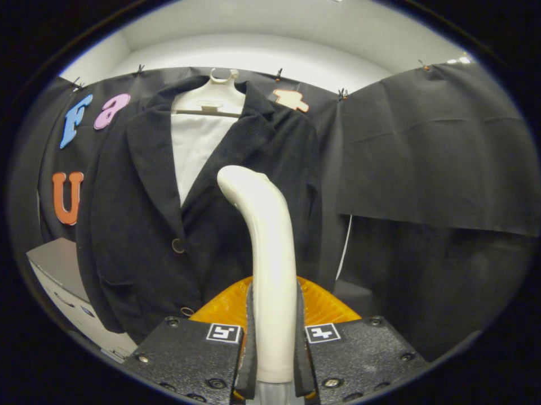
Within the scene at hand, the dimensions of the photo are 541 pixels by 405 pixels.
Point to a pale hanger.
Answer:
(211, 96)

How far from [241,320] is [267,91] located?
992 mm

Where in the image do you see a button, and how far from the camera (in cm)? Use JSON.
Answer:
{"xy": [178, 244], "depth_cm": 21.2}

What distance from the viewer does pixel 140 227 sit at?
0.651 feet

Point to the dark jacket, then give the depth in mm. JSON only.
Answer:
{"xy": [166, 225], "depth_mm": 207}

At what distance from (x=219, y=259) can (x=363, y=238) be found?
73.3cm

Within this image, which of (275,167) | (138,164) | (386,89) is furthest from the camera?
(386,89)

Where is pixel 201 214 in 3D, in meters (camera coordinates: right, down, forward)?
(-0.094, 0.019, 0.235)

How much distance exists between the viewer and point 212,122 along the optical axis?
24.5cm

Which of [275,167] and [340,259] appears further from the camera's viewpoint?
[340,259]

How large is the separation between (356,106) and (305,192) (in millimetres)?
817

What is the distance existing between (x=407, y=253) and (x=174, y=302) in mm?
714

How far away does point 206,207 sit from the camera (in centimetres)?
23.8

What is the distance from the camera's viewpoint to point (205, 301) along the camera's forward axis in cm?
21.8

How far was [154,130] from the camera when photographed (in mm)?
211

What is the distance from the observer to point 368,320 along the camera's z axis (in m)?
0.059

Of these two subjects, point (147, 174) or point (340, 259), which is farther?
point (340, 259)

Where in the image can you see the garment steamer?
(264, 247)

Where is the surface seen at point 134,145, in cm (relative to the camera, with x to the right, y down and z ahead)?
(-20.0, -9.5, 19.5)

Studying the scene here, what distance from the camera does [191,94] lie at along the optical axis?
0.253 metres

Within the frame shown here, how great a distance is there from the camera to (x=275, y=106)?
291 mm
